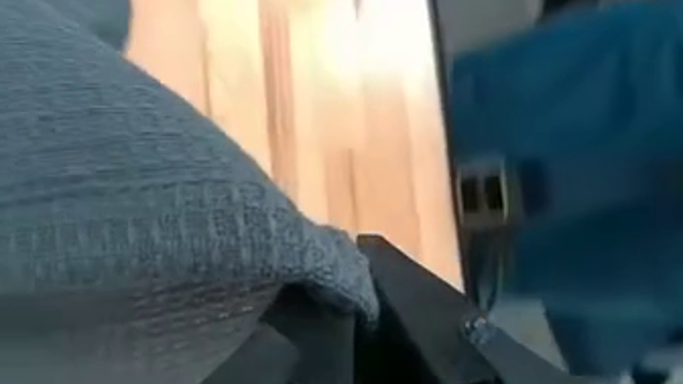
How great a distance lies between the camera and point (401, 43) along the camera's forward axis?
1.834 ft

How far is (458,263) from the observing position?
0.559 meters

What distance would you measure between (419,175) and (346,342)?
0.480 m

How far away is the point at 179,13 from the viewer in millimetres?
418

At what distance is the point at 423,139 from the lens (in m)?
0.556

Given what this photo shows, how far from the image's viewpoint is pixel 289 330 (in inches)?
2.88

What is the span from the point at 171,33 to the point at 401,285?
14.32 inches

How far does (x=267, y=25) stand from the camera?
1.525ft

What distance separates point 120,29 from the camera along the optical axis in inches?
15.18

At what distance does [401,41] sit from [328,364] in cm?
51.7

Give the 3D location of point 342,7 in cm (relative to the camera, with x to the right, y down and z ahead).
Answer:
(0.0, -14.7, 51.9)

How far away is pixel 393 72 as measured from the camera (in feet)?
1.795

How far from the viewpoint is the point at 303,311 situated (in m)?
0.078

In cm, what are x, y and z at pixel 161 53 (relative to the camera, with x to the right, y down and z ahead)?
(-11.4, -8.7, 40.6)

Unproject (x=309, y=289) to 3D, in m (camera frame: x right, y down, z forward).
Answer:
(-0.004, 0.012, 0.084)
